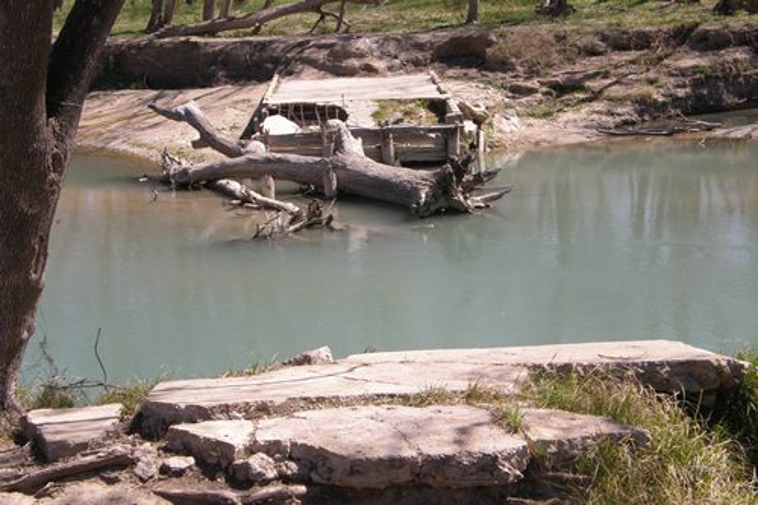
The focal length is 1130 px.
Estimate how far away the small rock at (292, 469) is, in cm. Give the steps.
Edge pixels: (276, 468), (309, 472)
Real span ≈ 11.9 cm
Apparent span = √((309 − 276)² + (472 − 468)²) = 33 px
Depth = focal length × real span / apparent span = 1130 × 11.9 / 33 = 407.5 cm
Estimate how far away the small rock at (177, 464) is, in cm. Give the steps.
Edge pixels: (159, 466), (194, 466)
Real span ≈ 12.7 cm
Apparent span = 194 − 159 = 35 px
Depth = focal length × real span / apparent span = 1130 × 12.7 / 35 = 410.0 cm
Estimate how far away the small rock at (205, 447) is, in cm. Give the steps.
Edge pixels: (165, 442), (251, 442)
Real span ≈ 32.1 cm
Apparent span = 251 − 165 = 86 px
Depth = focal length × real span / apparent span = 1130 × 32.1 / 86 = 421.8 cm
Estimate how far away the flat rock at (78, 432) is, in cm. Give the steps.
Edge pixels: (24, 435), (119, 427)
Real span ≈ 38.0 cm
Apparent span = √((119 − 24)² + (435 − 427)²) = 95 px
Depth = focal length × real span / apparent span = 1130 × 38.0 / 95 = 452.0 cm
